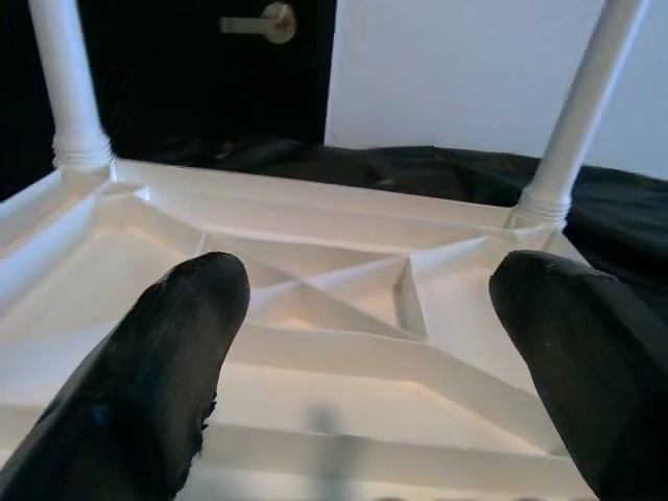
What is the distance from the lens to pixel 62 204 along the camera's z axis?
0.35 meters

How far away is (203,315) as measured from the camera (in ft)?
0.25

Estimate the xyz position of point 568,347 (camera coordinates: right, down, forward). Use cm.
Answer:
(4.1, 1.7, 7.5)

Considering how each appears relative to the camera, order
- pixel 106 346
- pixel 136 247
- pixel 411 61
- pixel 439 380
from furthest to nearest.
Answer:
pixel 411 61
pixel 136 247
pixel 439 380
pixel 106 346

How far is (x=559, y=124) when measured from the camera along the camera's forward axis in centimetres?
39.4

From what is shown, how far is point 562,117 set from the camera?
393mm

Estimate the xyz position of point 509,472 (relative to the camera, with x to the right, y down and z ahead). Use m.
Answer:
(0.079, 0.103, 0.194)

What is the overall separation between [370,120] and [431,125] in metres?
0.10

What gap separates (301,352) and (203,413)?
0.17m

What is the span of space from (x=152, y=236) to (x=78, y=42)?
0.18 meters

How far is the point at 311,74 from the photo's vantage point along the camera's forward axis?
2.099ft

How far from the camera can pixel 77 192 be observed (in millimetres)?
368

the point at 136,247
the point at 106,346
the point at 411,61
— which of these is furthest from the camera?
the point at 411,61

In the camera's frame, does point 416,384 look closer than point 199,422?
No

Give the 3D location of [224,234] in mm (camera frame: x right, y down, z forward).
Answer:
(-90, -13, 335)

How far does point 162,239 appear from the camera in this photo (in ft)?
1.15

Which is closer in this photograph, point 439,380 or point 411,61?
point 439,380

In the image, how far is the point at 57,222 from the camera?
0.32m

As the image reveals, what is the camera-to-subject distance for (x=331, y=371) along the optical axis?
0.825 feet

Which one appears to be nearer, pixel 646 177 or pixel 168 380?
pixel 168 380

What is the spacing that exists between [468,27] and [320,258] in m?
0.48

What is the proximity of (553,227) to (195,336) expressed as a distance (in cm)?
41.7

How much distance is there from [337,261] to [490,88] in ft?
1.55
